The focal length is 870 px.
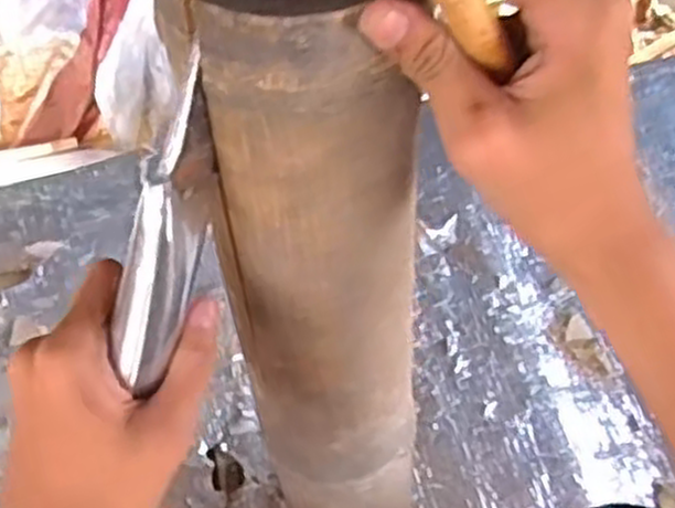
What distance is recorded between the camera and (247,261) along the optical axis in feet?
1.370

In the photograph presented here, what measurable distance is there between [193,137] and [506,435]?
1.625 ft

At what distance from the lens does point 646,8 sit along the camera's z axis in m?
1.588

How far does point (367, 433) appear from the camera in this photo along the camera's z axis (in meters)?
0.544

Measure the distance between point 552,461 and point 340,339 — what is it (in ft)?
1.181

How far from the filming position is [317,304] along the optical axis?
43.0 cm

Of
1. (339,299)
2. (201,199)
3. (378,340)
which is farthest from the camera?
(378,340)

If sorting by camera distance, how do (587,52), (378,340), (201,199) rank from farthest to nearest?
(378,340)
(201,199)
(587,52)

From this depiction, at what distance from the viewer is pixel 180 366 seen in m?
0.394

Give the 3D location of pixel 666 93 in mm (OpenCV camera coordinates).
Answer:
(354, -172, 926)

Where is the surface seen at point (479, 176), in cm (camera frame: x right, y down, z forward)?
(5.1, -2.8, 31.1)

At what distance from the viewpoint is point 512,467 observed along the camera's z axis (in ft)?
2.422

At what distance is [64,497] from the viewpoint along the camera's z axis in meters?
0.374

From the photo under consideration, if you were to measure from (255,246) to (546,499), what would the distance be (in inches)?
17.01

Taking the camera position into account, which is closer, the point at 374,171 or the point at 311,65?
the point at 311,65

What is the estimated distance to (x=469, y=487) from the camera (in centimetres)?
73.2

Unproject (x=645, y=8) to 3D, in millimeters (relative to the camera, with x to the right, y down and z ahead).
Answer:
(569, -453, 1583)

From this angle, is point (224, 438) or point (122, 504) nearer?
point (122, 504)

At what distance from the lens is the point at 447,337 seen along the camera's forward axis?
31.63 inches

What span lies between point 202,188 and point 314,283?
0.260 ft

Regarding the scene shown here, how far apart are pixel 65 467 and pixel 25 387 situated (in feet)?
0.130

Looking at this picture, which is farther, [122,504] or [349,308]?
[349,308]

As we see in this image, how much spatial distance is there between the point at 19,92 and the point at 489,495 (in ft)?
3.562
